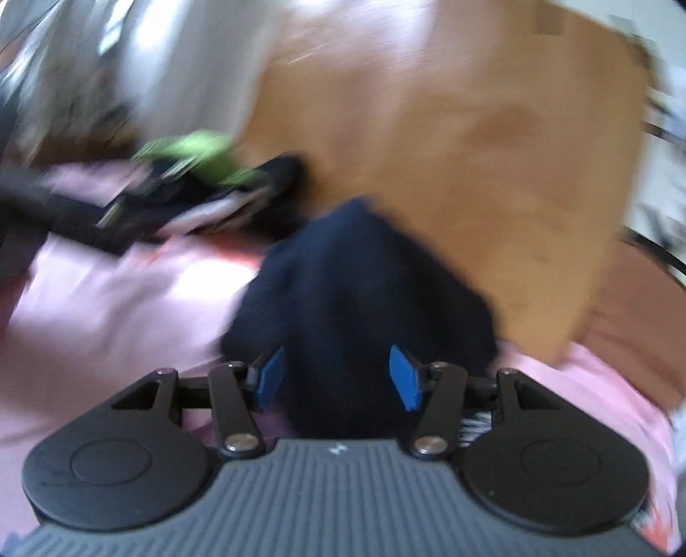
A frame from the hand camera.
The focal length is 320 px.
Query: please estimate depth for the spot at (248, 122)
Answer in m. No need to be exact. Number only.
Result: 0.71
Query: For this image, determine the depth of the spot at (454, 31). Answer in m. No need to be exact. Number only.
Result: 0.42
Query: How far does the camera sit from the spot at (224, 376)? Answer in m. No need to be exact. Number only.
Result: 0.09
